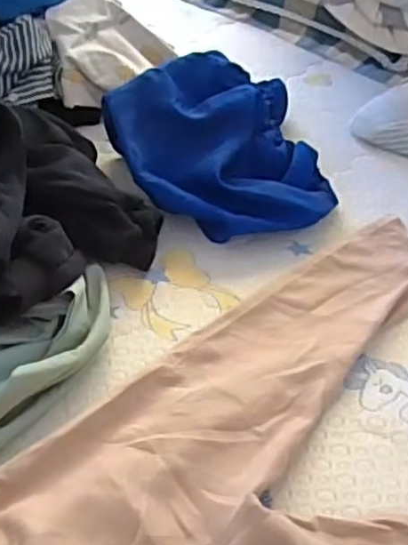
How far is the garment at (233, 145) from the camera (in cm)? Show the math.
Opposite edges: (181, 56), (266, 233)
Physical size ~ 21.4 cm
Size in the image = sqrt((266 - 181)**2 + (233 - 56)**2) = 196 px
Focal length ~ 680 px
Depth = focal length * physical size / size in the image = 680 * 21.4 / 196 = 74.2 cm
